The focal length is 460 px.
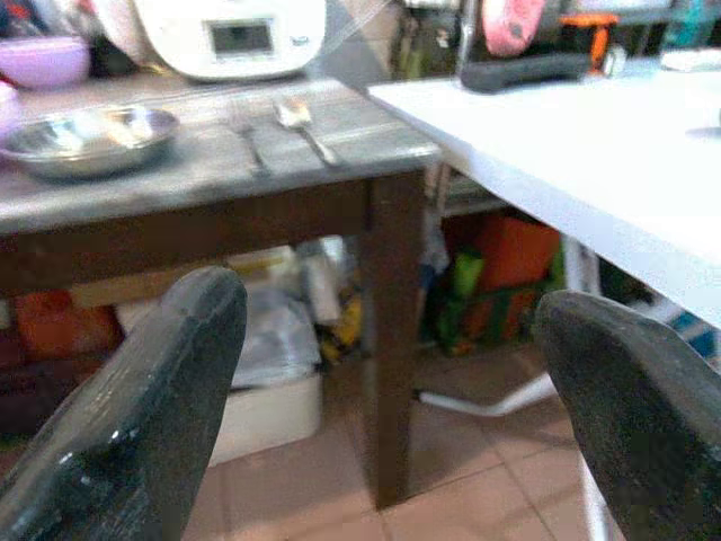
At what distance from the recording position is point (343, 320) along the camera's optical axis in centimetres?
105.8

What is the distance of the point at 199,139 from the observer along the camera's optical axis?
1.618 ft

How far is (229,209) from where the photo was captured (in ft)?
1.43

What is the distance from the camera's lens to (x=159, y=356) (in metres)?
0.07

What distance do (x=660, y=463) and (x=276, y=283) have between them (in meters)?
0.96

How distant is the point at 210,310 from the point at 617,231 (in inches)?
13.29

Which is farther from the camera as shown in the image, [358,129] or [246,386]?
[246,386]

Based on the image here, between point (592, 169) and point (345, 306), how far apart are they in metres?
0.70

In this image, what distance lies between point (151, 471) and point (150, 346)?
17 mm

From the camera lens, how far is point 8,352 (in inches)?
37.41

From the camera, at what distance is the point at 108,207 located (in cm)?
38.8

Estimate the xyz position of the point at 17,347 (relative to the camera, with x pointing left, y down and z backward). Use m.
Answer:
(0.729, 0.161, -0.951)

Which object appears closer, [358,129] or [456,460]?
[358,129]

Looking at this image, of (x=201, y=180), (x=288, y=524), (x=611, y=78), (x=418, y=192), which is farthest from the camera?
(x=288, y=524)

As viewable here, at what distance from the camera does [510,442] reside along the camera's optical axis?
97.4 centimetres

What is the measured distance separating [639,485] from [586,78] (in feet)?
2.61

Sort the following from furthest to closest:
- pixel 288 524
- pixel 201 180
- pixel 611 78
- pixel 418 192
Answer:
pixel 288 524, pixel 611 78, pixel 418 192, pixel 201 180

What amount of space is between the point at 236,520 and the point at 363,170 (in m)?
0.74

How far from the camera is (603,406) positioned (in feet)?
0.26

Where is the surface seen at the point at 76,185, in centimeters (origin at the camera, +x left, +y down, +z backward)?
(25.6, -7.5, -40.1)

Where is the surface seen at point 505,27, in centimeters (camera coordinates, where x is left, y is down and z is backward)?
(-22.3, -38.8, -72.7)

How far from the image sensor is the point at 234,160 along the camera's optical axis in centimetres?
43.9

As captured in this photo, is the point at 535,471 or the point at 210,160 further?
the point at 535,471
